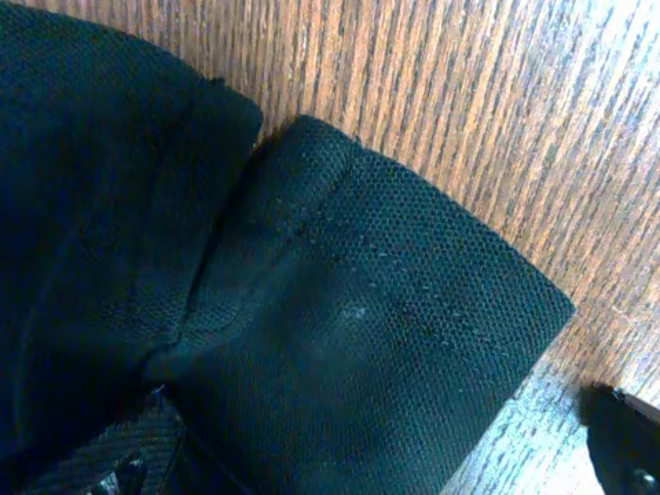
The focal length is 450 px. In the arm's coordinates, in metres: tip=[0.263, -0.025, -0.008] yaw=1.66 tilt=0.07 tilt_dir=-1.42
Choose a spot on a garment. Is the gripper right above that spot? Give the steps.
Garment: pixel (272, 281)
Going straight down, the gripper lands at: (382, 410)
Offset right in the image ≈ -0.020 m
Offset up in the image ≈ 0.030 m
Image right, in the arm's axes = (cos(yaw), sin(yaw)) = (cos(1.66), sin(1.66)) = (-0.089, 0.996)
Image up, in the arm's axes = (-sin(yaw), cos(yaw)) = (-0.996, -0.089)
Move = offset right × image right + offset up × image up = -0.020 × (-0.089, 0.996) + 0.030 × (-0.996, -0.089) = (-0.028, -0.023) m
Goal = tip + move = (0.263, -0.025) + (-0.028, -0.023) = (0.235, -0.048) m
Length of the move = √((-0.028)² + (-0.023)²) = 0.036 m
Lined up (within 0.02 m)? 0.036 ≥ 0.02, so no
